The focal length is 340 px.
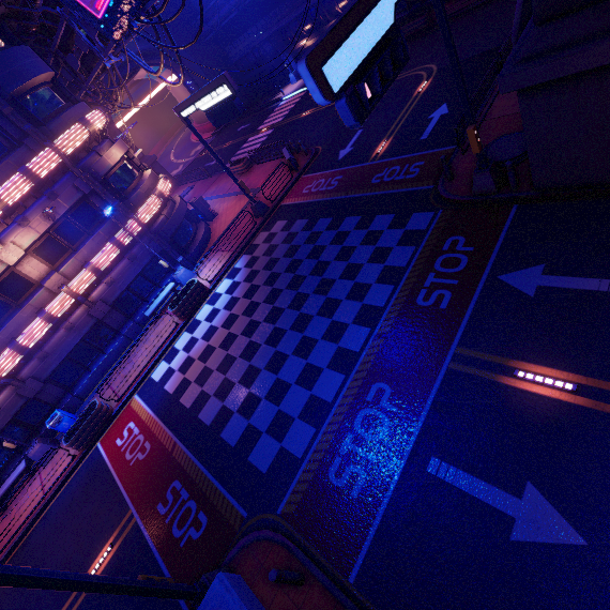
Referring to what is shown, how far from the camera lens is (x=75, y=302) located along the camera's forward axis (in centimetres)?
1854

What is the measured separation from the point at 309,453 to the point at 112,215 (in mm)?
17195

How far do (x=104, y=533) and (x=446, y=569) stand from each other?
12.2 meters

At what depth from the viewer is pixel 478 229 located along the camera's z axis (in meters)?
11.3

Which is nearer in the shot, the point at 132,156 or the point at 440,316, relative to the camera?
the point at 440,316

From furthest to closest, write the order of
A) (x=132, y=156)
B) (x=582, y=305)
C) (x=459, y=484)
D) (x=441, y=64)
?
(x=132, y=156) > (x=441, y=64) > (x=582, y=305) > (x=459, y=484)

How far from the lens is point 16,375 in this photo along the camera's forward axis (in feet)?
58.9

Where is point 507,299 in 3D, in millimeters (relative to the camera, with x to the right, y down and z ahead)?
(5586, -161, 9225)

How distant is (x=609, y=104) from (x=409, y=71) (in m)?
19.0

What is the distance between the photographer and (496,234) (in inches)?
423

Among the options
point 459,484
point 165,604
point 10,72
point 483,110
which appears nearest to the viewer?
point 459,484

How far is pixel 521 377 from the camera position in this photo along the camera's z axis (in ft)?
25.8

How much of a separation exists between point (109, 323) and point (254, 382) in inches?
488

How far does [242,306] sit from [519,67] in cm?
1339

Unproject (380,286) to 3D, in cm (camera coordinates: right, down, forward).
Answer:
(276, -68, 1231)

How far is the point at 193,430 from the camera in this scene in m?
13.4

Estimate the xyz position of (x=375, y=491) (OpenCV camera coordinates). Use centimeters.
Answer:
(171, 450, 826)

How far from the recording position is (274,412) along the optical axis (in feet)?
38.0

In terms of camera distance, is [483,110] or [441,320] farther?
[483,110]

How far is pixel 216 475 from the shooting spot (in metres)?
11.4

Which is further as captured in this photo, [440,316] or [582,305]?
[440,316]

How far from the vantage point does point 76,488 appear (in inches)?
610

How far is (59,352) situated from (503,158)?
2290cm
